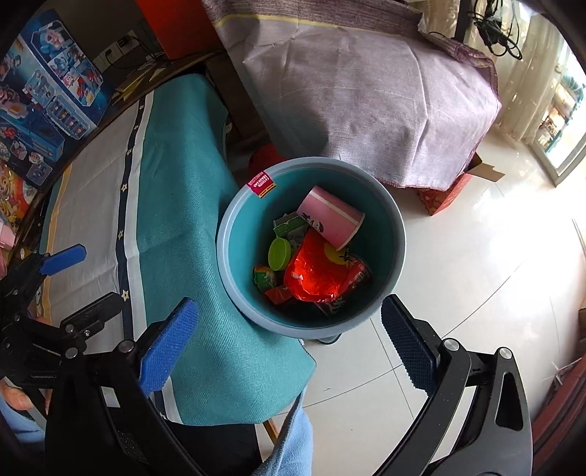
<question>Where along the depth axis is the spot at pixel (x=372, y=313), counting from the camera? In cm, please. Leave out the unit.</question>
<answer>21.5</answer>
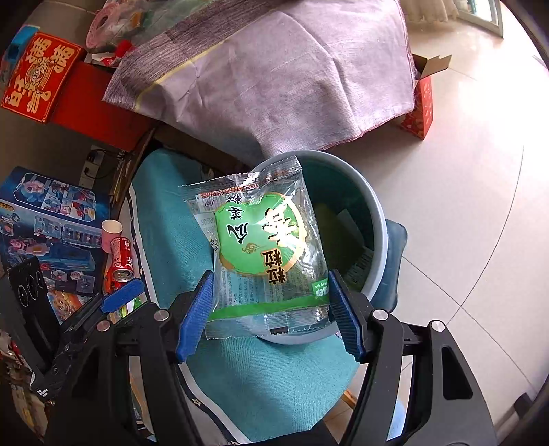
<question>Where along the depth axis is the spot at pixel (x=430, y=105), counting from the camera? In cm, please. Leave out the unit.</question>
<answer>41.7</answer>
